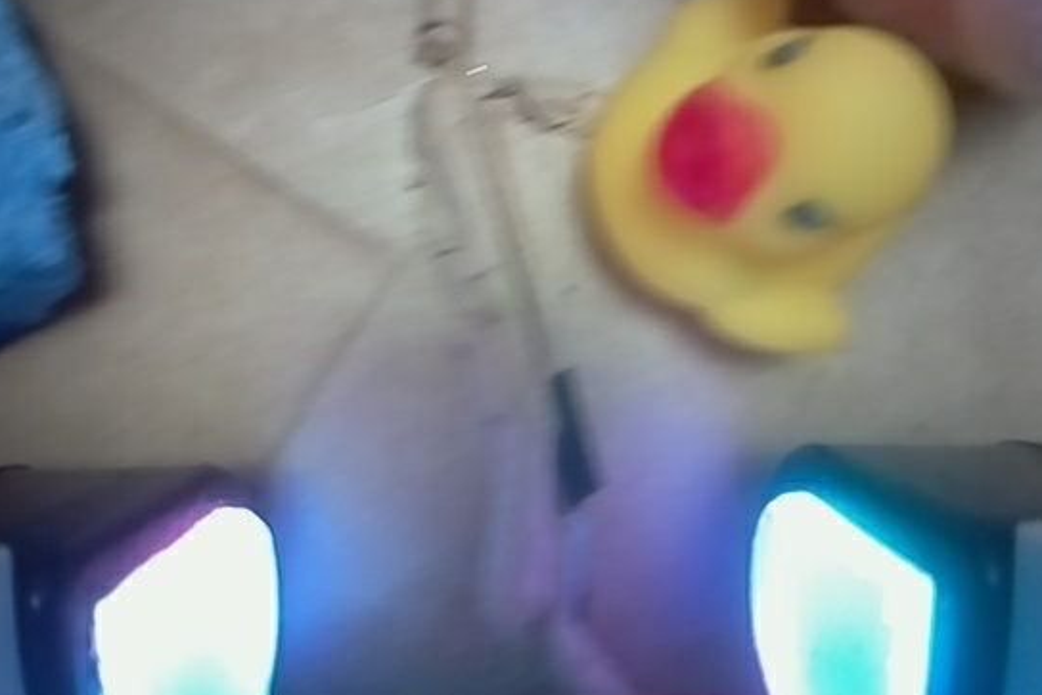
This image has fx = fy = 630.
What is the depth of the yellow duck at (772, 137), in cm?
5.5
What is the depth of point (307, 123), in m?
0.064
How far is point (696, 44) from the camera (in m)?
0.062
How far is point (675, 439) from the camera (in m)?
0.066
